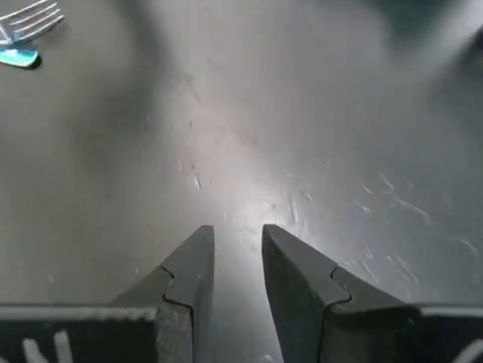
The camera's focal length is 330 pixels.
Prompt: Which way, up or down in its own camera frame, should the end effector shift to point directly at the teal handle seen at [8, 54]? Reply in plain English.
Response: To aim directly at the teal handle seen at [8, 54], the end effector must shift, in its own camera frame, up.

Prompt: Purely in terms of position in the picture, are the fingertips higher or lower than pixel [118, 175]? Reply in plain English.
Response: In the picture, the fingertips appear lower than pixel [118, 175].

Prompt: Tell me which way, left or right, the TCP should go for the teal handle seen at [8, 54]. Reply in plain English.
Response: From the hand's current position, the teal handle seen at [8, 54] is to the left.

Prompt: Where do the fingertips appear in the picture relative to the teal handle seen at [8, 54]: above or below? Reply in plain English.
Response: In the picture, the fingertips are below the teal handle seen at [8, 54].

